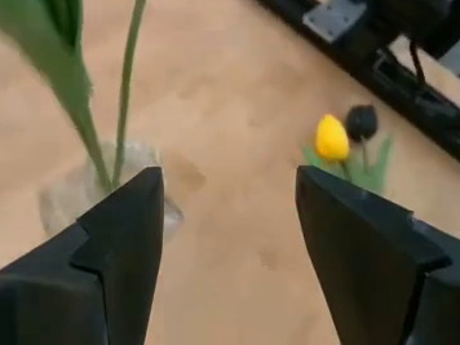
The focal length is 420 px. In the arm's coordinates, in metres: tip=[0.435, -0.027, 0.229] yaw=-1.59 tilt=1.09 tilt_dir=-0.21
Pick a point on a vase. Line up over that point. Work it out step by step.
Vase: at (75, 200)
Where the gripper would land: below the image
Error right in the image ≈ -0.030 m
Error up in the image ≈ 0.064 m
Image right, in the arm's axes = (cos(yaw), sin(yaw)) = (cos(-1.59), sin(-1.59)) = (-0.019, -1.000)
Image up, in the arm's axes = (-sin(yaw), cos(yaw)) = (1.000, -0.019)
Move = error right × image right + error up × image up = -0.030 × (-0.019, -1.000) + 0.064 × (1.000, -0.019) = (0.065, 0.029) m
Goal = tip + move = (0.435, -0.027) + (0.065, 0.029) = (0.500, 0.002) m
Distance to move = √(0.065² + 0.029²) = 0.071 m
Lined up to begin with (within 0.02 m)? 0.071 ≥ 0.02, so no
